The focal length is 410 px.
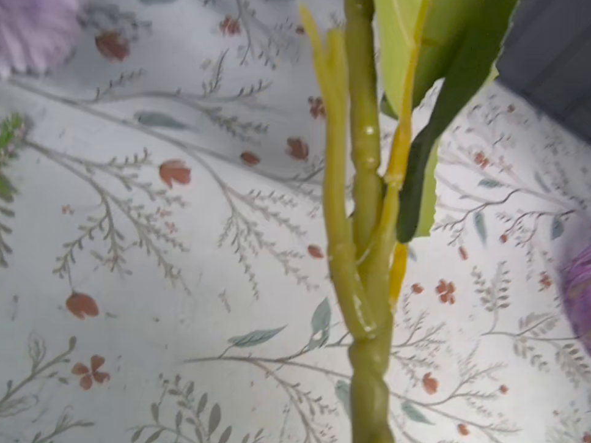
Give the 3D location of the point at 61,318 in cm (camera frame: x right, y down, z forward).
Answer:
(-9.1, 3.8, 18.0)

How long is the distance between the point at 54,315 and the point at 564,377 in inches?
11.96

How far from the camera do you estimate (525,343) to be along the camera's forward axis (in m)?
0.258

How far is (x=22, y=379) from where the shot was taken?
166 mm

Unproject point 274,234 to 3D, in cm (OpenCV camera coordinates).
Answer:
(-1.0, 0.8, 23.0)

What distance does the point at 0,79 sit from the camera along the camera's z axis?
8.64 inches

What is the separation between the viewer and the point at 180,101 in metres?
0.249

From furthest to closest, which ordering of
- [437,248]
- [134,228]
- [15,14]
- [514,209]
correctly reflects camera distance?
[514,209], [437,248], [134,228], [15,14]

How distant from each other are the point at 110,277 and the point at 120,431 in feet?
0.197

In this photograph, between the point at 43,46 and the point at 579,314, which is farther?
the point at 579,314

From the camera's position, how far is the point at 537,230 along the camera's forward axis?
0.319m

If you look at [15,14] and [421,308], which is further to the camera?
[421,308]

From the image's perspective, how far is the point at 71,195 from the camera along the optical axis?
0.205 meters

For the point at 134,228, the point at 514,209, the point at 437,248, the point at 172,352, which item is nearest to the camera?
the point at 172,352

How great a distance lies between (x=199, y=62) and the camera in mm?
267

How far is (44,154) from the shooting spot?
210 millimetres

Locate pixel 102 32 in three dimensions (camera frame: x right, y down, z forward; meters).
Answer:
(-0.097, -0.090, 0.252)

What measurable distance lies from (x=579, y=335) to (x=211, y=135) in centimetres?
29.2

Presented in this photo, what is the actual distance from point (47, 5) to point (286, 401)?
16.1 cm

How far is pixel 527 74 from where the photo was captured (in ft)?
1.402

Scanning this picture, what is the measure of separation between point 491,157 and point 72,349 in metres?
0.317

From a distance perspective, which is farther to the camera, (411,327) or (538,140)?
(538,140)
